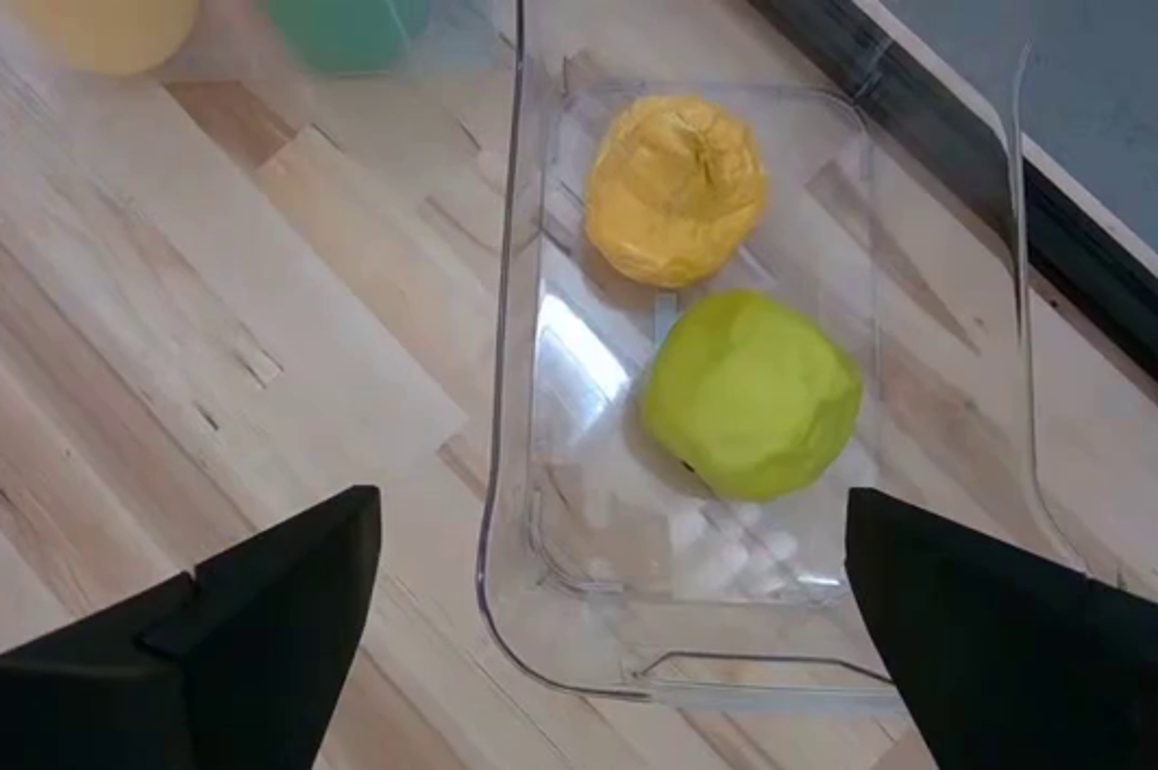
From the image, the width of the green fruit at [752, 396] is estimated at 7.1 cm.
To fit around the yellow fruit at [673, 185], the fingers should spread 6.3 cm.
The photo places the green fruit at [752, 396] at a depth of 23.4 cm.
